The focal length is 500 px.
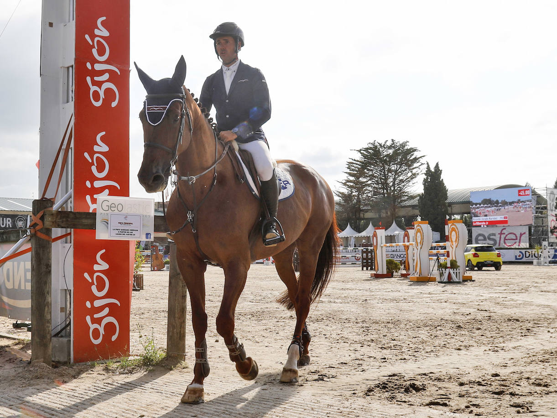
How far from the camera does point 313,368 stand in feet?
17.0

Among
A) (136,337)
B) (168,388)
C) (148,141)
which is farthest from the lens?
(136,337)

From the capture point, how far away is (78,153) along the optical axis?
5447mm

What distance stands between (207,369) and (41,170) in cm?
309

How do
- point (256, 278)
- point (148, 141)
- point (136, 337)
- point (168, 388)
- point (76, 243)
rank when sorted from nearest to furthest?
point (148, 141), point (168, 388), point (76, 243), point (136, 337), point (256, 278)

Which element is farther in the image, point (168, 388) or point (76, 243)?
point (76, 243)

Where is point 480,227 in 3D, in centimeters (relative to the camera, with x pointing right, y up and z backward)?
(1982, -177, -4893)

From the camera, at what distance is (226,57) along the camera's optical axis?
470 cm

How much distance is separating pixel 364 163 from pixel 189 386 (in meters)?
61.8

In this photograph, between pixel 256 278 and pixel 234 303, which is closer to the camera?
pixel 234 303

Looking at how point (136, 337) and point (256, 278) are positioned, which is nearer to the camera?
point (136, 337)

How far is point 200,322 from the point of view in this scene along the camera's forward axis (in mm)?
4246

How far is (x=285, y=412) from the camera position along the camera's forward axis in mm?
3627

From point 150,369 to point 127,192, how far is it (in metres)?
2.00

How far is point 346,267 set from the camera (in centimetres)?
3389

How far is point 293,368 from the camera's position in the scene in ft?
15.0

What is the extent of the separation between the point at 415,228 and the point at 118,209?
16389 millimetres

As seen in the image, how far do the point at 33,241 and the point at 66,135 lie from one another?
1.36 meters

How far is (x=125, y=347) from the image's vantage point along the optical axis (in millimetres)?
5665

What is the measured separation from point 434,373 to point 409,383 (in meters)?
0.49

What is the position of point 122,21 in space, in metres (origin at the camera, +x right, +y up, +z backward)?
(-1.80, 2.17, -5.81)

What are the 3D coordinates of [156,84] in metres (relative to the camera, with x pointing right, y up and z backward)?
(-0.91, 0.93, -3.74)

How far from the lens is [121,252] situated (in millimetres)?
5697
